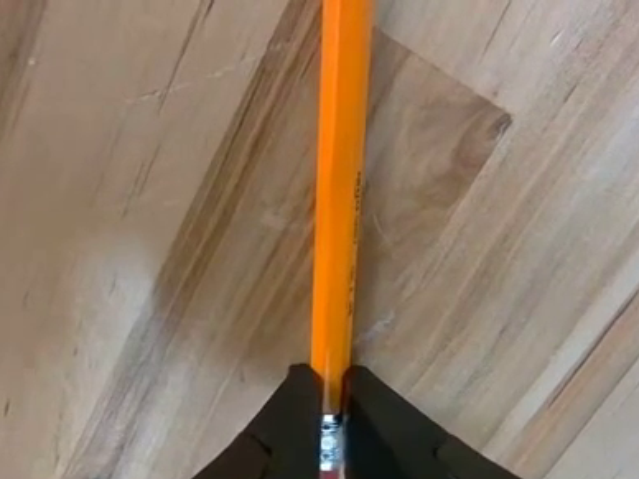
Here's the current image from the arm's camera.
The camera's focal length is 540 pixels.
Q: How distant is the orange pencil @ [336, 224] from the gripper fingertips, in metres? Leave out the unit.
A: 0.036
